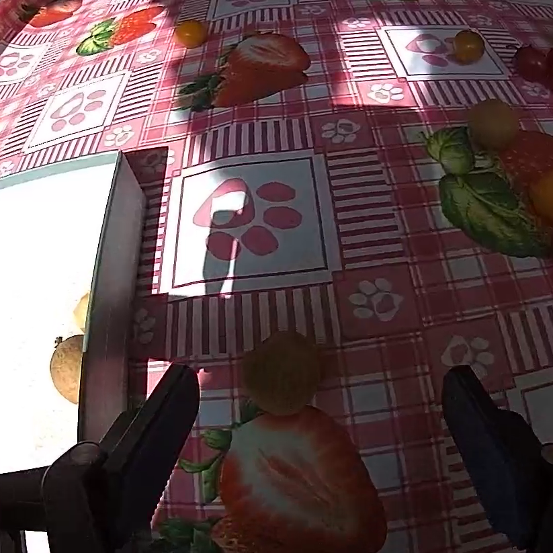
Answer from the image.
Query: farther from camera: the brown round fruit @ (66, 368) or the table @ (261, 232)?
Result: the table
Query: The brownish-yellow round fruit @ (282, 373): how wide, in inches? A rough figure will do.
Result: approx. 1 in
